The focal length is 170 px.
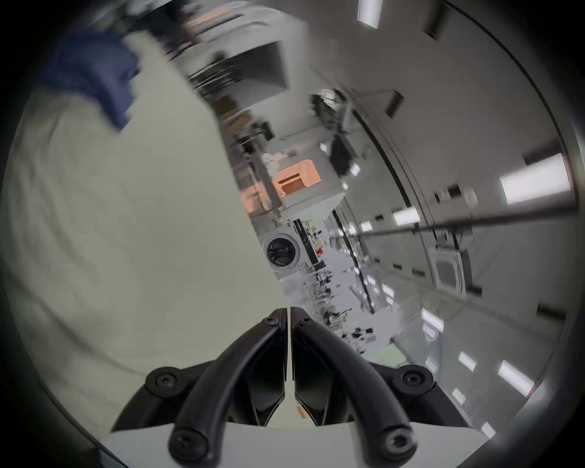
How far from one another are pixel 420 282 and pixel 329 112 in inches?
326.17

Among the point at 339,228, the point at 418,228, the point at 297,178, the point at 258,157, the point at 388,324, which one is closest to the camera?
the point at 258,157

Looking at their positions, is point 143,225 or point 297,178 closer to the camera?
point 143,225

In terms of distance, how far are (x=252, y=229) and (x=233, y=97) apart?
5.983 meters

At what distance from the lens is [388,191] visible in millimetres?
6977

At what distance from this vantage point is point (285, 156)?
6653 mm

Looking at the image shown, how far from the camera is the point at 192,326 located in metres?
0.257

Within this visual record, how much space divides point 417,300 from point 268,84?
985.0cm

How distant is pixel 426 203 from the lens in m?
4.734

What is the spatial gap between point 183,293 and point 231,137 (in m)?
5.568

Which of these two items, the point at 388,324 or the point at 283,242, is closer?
the point at 283,242

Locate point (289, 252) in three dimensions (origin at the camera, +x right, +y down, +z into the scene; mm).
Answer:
(-40, 227, 2178)

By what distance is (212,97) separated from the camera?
161.08 inches

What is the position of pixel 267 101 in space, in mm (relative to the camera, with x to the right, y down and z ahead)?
(-799, -4225, 4423)

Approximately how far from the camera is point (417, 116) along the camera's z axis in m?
3.447

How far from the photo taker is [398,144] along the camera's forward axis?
4883mm

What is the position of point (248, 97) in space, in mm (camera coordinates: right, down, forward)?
(-1432, -4422, 4342)

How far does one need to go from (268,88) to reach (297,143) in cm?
246.3

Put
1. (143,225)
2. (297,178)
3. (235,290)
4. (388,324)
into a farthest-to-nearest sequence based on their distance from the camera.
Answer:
(297,178), (388,324), (235,290), (143,225)

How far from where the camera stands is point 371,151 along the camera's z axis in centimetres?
677.6

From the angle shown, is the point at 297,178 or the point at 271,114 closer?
the point at 271,114

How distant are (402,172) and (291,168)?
4.484 metres

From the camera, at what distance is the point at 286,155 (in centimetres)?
663.0
